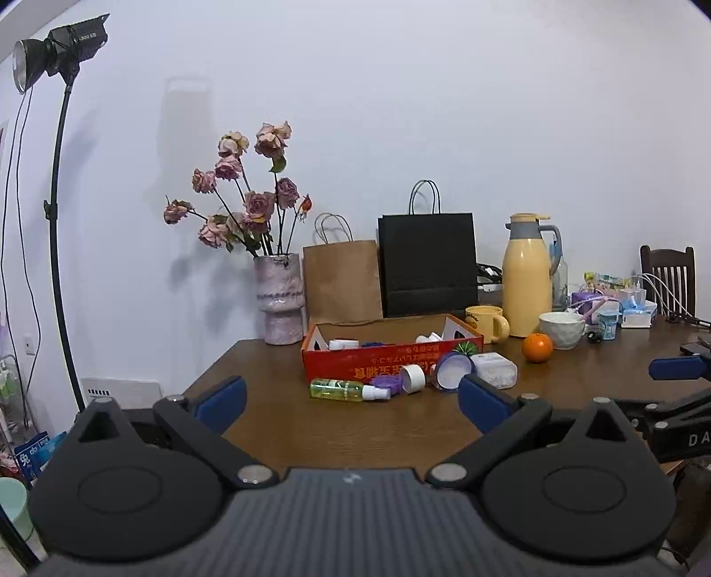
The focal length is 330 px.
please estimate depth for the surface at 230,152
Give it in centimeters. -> 70.0 cm.
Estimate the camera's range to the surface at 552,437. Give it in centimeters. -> 8.1 cm.
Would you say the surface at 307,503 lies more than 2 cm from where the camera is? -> Yep.
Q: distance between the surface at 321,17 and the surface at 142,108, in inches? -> 28.1 in.
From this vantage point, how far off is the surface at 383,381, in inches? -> 21.0 in.
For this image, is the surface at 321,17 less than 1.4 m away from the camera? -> Yep.
